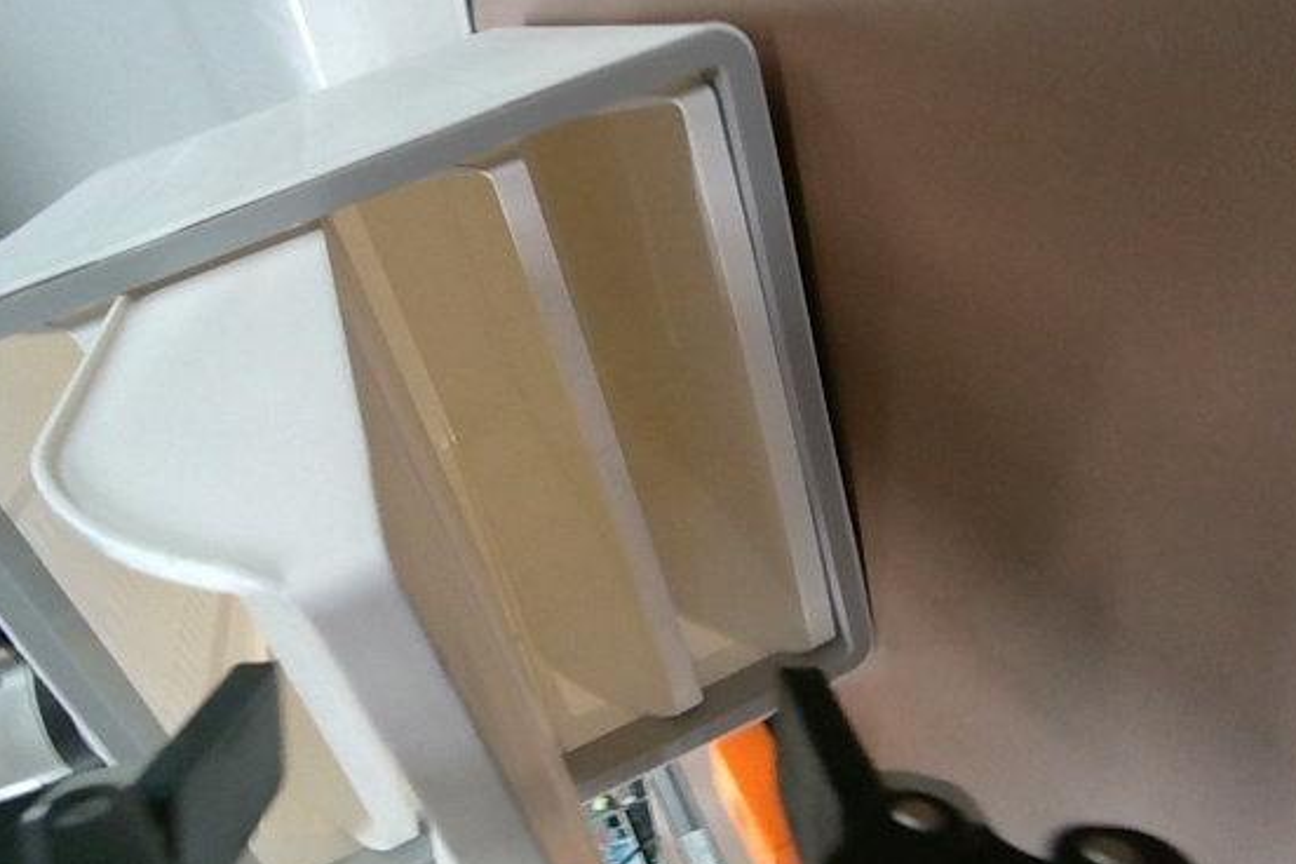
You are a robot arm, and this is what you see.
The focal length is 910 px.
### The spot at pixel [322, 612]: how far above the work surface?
16.4 centimeters.

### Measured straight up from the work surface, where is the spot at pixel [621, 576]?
9.6 centimeters.

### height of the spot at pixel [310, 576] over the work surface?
16.4 centimeters.

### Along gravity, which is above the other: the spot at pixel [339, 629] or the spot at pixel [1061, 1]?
The spot at pixel [339, 629].

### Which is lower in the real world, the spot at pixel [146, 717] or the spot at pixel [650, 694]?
The spot at pixel [650, 694].

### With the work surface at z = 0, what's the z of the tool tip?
14.7 centimeters.

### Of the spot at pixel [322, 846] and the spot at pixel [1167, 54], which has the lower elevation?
The spot at pixel [1167, 54].

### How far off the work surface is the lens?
14.2 centimeters.

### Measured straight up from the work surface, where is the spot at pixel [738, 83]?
1.5 centimeters.

